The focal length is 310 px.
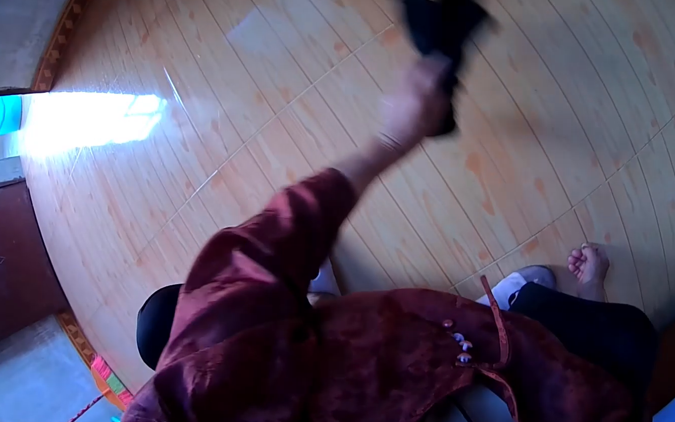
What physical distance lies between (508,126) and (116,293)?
1400 millimetres

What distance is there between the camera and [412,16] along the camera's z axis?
1.239 ft

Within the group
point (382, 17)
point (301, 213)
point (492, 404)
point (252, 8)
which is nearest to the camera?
point (492, 404)

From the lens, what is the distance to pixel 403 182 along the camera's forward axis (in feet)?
1.892

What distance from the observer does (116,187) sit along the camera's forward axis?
0.837 m

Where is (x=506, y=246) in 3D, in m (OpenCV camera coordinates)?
(0.337, 0.078, 0.557)

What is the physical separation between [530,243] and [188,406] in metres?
0.626

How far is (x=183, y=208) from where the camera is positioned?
0.758 metres

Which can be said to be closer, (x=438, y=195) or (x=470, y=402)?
(x=470, y=402)

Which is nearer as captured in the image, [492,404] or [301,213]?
[492,404]

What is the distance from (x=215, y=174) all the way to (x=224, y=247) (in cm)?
45.1

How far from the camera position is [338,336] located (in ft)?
0.893

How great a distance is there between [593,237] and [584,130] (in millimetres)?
231

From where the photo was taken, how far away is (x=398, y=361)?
234 mm

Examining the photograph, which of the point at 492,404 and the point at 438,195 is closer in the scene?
the point at 492,404

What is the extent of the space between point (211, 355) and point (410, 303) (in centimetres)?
20.8

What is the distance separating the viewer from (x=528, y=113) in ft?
1.574

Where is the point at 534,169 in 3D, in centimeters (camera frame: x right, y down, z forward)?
(37.6, -7.2, 50.5)

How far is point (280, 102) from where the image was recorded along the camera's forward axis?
60.9 centimetres

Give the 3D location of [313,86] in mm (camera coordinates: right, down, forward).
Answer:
(-51, -246, 582)

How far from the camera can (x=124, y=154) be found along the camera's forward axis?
79.3cm

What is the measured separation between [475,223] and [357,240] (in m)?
0.241

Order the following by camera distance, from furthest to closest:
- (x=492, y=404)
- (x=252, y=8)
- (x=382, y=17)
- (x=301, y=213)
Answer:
(x=252, y=8), (x=382, y=17), (x=301, y=213), (x=492, y=404)
